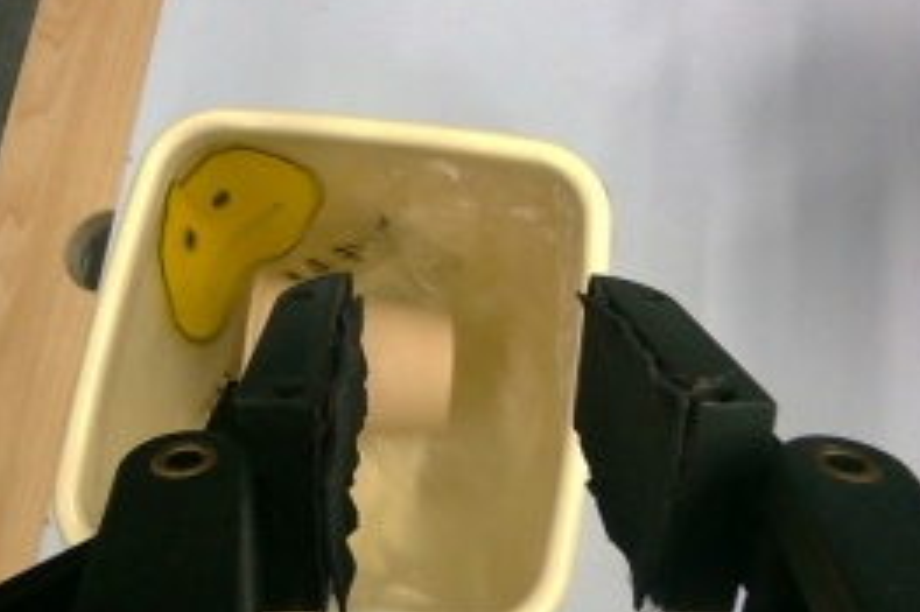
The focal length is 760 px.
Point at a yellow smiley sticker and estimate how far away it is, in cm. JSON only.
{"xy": [246, 201], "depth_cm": 29.8}
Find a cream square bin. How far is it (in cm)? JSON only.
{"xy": [463, 218], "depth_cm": 30.1}
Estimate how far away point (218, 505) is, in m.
0.067
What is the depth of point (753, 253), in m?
0.369
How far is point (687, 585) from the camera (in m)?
0.081
